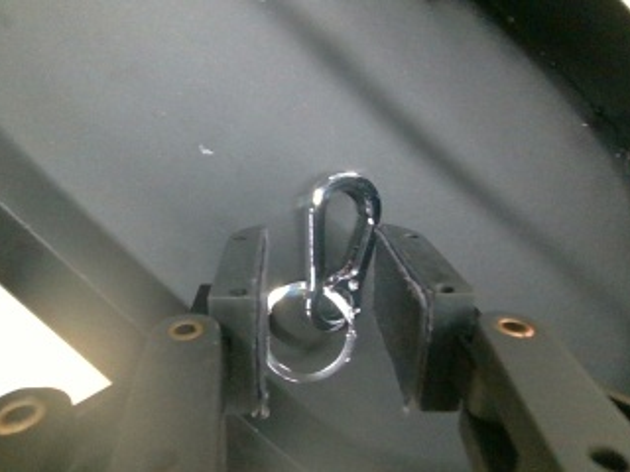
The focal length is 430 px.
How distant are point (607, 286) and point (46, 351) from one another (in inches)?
7.21

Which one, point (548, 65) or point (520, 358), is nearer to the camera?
point (520, 358)

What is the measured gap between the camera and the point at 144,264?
131mm

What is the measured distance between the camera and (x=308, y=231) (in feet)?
0.44

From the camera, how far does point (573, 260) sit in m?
0.14

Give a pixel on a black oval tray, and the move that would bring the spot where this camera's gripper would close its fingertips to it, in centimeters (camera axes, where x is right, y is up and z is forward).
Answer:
(164,118), offset (-4.7, 4.2, 1.5)

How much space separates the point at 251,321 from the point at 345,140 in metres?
0.08

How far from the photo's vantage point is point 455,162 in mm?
137

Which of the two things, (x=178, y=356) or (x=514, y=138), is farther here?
(x=514, y=138)

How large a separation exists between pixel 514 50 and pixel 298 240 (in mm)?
88

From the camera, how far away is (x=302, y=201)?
13.4 cm

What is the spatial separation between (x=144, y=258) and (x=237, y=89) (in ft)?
0.20

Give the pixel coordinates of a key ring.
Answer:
(331,258)

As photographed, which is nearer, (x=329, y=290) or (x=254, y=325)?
(x=254, y=325)

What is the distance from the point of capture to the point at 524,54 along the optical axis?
5.31 inches

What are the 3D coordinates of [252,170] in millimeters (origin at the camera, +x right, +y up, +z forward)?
(-19, 20, 131)

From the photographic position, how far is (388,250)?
0.09 meters

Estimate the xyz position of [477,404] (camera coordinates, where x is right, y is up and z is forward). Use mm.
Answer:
(26, -28, 72)

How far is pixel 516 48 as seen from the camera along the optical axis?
13.4 centimetres
